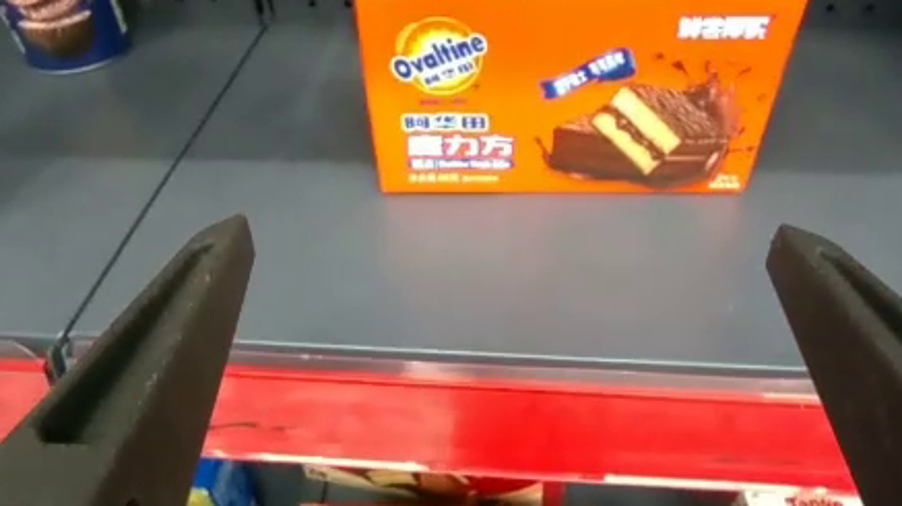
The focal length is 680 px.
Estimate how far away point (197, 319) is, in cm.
9.6
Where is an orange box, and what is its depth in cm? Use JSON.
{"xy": [574, 75], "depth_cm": 27.0}
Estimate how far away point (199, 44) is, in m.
0.439
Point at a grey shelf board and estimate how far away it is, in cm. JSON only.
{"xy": [616, 281], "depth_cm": 27.3}
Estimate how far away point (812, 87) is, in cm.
37.3
